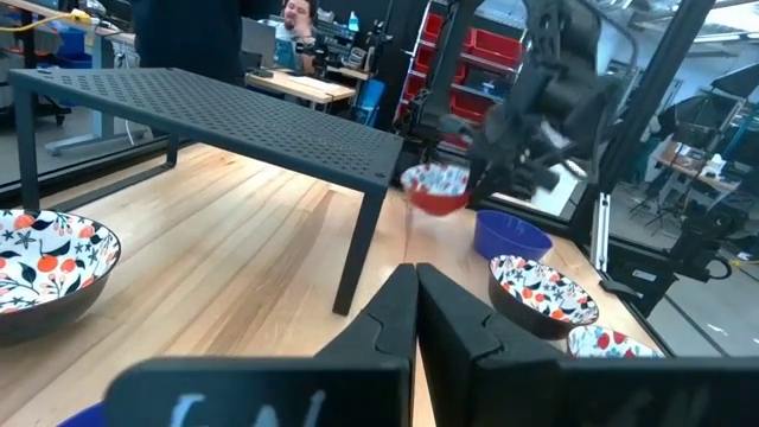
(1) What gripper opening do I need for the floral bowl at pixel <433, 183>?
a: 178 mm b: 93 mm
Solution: b: 93 mm
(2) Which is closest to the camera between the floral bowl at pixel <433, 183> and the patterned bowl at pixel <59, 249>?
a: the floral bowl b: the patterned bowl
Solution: b: the patterned bowl
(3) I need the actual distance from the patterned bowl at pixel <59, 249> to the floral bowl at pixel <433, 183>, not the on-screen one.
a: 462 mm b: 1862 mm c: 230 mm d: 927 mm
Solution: a: 462 mm
